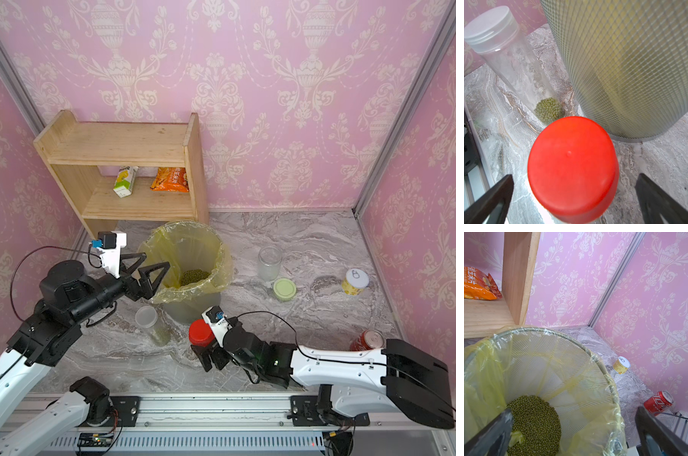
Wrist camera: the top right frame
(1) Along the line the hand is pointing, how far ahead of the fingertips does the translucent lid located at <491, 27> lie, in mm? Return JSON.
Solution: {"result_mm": 77}
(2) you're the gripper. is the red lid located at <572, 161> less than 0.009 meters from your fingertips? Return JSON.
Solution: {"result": false}
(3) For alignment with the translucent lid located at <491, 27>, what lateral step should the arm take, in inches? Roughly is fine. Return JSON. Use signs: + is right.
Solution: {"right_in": -3}
